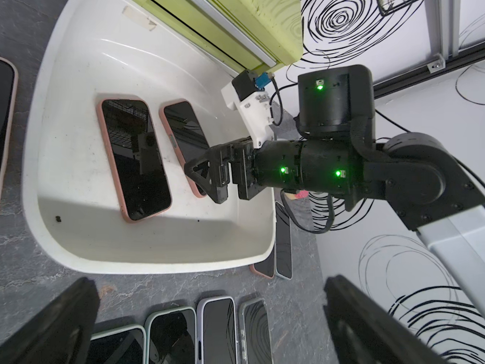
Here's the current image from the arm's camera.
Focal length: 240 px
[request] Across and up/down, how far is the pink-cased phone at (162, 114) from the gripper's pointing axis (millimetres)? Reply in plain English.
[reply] It's 73 millimeters to the left and 38 millimeters down in the gripper's frame.
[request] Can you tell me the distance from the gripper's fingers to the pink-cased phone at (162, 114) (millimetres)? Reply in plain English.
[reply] Distance is 306 millimeters.
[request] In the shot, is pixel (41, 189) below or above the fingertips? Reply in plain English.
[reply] In the shot, pixel (41, 189) is above the fingertips.
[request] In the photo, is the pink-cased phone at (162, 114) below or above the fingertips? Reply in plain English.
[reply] In the photo, the pink-cased phone at (162, 114) is above the fingertips.
